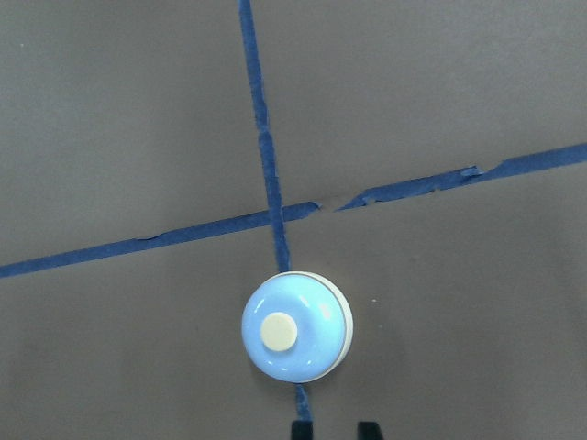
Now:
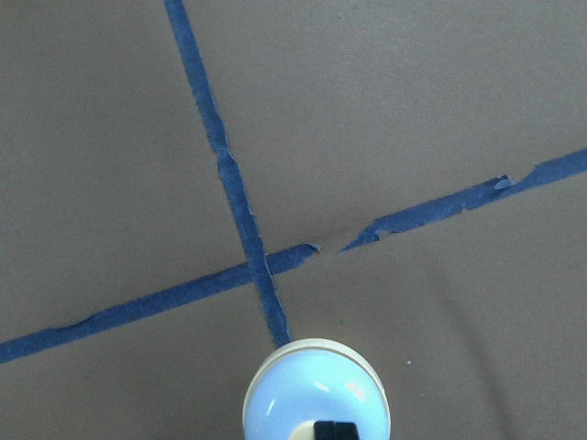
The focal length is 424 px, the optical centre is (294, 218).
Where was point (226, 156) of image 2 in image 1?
[265, 132]
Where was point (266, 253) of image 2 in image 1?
[283, 205]
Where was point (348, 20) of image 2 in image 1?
[370, 36]
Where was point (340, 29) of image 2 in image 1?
[364, 42]
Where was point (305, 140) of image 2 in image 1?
[324, 125]
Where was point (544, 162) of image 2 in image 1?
[510, 158]
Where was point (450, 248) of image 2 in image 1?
[421, 218]
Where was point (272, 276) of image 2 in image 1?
[285, 222]
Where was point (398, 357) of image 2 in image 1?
[366, 295]
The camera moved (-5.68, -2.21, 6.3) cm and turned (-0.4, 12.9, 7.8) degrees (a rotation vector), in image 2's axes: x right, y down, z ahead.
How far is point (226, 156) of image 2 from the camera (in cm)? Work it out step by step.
In image 1: (265, 132)
Lens distortion: small
Without the rotation = (265, 132) rotated by (0.4, -12.9, -7.8) degrees = (154, 137)
Disparity in x = 154 − 226 = -72 px
Pixels from centre = 154 − 294 = -140 px
Depth = (focal length × move right − pixels from centre × move ahead) ÷ disparity = (424 × (-5.68) − (-140) × 6.3) ÷ (-72) = (-2408.32 − (-882)) ÷ (-72) = -1526.32 ÷ (-72) = 21.2 cm
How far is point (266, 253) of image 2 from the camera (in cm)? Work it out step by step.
In image 1: (283, 205)
Lens distortion: small
Without the rotation = (283, 205) rotated by (0.4, -12.9, -7.8) degrees = (184, 210)
Disparity in x = 184 − 266 = -82 px
Pixels from centre = 184 − 294 = -110 px
Depth = (focal length × move right − pixels from centre × move ahead) ÷ disparity = (424 × (-5.68) − (-110) × 6.3) ÷ (-82) = (-2408.32 − (-693)) ÷ (-82) = -1715.32 ÷ (-82) = 20.9 cm
